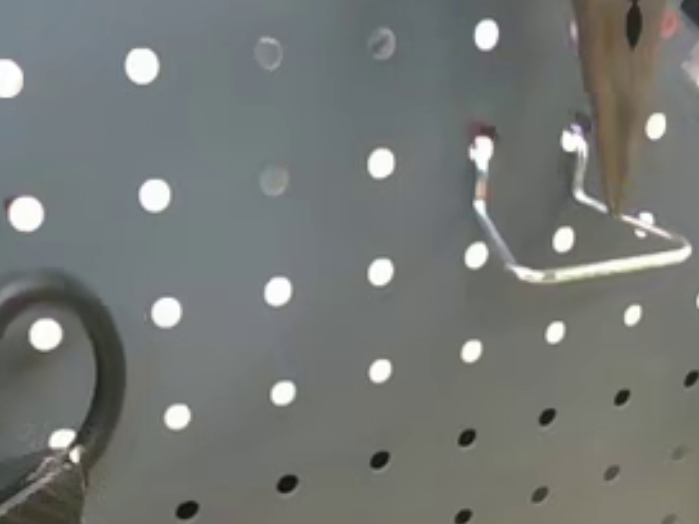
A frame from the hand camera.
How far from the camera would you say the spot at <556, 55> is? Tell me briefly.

Looks like 21.4 centimetres.

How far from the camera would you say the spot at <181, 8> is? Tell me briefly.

Looks like 18.0 centimetres.

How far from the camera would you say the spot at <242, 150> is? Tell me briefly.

Looks like 19.2 centimetres.

